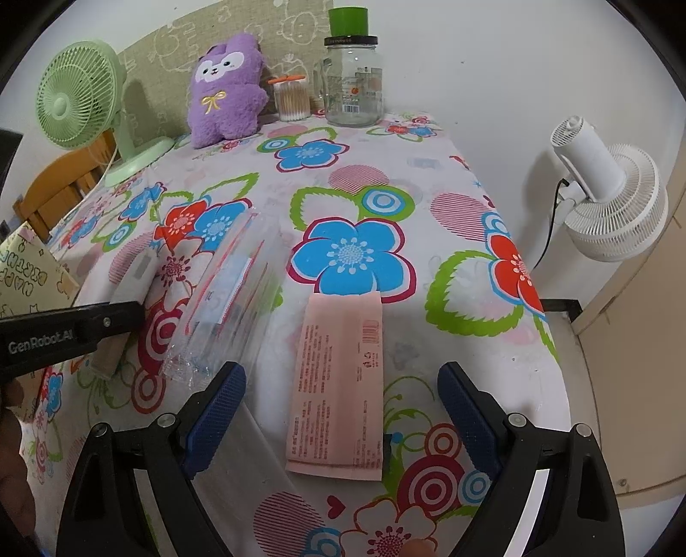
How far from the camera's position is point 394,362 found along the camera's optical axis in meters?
0.12

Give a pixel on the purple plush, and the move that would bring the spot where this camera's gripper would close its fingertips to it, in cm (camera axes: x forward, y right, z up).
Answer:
(227, 89), offset (15.1, -17.2, 34.2)

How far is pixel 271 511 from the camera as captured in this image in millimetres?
80

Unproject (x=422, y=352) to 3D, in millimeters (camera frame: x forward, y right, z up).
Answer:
(123, 40, -29)

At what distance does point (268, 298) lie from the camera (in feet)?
0.47

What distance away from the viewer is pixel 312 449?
0.09 m

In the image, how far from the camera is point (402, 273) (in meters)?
0.15

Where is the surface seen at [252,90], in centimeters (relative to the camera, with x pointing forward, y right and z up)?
(29.8, -13.5, 31.0)

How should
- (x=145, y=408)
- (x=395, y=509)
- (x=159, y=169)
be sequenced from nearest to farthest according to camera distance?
(x=395, y=509) < (x=145, y=408) < (x=159, y=169)

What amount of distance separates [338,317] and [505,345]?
9.1 cm

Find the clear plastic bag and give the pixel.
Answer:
(227, 300)

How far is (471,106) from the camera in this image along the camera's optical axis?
372 millimetres

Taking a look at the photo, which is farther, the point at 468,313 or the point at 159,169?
the point at 159,169

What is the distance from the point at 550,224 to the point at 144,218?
659 millimetres

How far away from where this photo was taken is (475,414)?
74mm

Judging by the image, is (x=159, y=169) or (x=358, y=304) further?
(x=159, y=169)

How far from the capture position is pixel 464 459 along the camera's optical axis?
89mm

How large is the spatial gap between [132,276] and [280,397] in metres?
0.13

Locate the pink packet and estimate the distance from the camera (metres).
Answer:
[338,385], 0.107 metres
